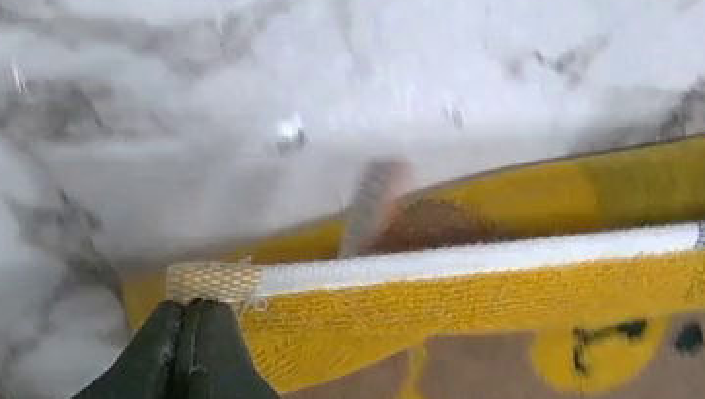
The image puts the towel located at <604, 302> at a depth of 7.6 inches.
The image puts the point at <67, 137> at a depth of 7.2 inches.
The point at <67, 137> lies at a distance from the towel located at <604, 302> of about 4.9 inches.
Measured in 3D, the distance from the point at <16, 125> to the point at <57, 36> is 0.9 inches.
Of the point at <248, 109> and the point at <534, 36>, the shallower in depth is the point at <248, 109>.
